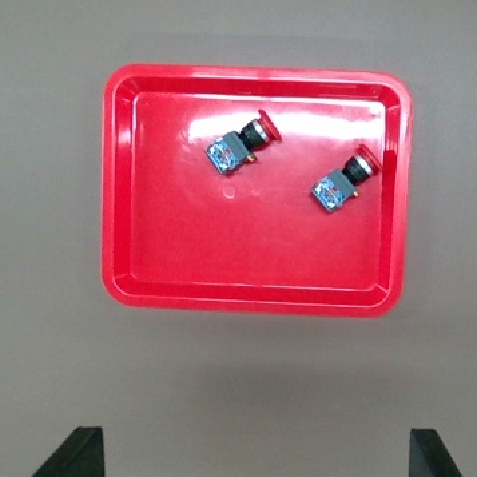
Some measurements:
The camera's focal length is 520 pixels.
### Check whether the end effector's approach axis comes within 1 centimetre of the red tray at pixel column 261, row 251. (Y/N)
N

### How much reach is still needed along the approach axis to get level with the red buttons at pixel column 241, row 143? Answer in a sentence.
The forward distance from the fingertips along the approach axis to the red buttons at pixel column 241, row 143 is 39.9 centimetres.

### In the wrist camera image, what side-to-side and up-down translation aligns the tool tip with the red buttons at pixel column 241, row 143? Answer in a sentence.
The lateral and vertical move bringing the gripper in line with the red buttons at pixel column 241, row 143 is 4.4 centimetres to the left and 13.4 centimetres up.

